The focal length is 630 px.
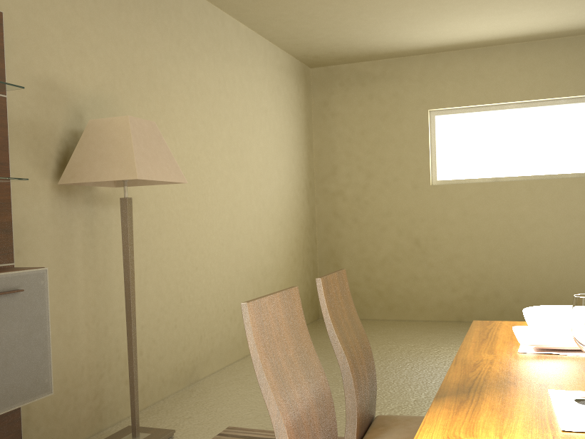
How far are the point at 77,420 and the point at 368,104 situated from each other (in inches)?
197

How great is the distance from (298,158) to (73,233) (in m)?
3.82

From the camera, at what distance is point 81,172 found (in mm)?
3311

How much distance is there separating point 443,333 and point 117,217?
3.78m

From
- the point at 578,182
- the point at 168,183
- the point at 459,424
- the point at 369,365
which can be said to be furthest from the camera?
the point at 578,182

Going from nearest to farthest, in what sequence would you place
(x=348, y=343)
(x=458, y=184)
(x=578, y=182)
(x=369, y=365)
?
1. (x=348, y=343)
2. (x=369, y=365)
3. (x=578, y=182)
4. (x=458, y=184)

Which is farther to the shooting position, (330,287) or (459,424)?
(330,287)

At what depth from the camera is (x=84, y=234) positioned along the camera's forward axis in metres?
3.62

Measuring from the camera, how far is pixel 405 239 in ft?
23.6

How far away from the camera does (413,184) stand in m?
7.16

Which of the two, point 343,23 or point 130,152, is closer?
point 130,152

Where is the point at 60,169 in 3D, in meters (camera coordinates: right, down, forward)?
(-1.27, -0.27, 3.46)

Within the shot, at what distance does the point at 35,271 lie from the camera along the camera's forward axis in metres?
2.74

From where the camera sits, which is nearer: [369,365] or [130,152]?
[369,365]

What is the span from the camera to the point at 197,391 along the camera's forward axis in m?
4.50

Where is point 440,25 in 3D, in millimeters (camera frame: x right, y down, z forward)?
(1405, -1839, 6024)

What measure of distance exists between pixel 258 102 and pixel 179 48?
144 centimetres

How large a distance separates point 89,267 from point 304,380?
7.65 ft

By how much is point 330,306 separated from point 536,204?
17.3 ft

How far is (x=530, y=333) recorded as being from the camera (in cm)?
205

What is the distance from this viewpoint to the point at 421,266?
7134 millimetres

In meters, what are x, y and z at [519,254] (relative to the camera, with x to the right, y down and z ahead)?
(2.43, 0.37, 6.77)

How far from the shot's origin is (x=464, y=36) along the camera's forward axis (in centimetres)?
644
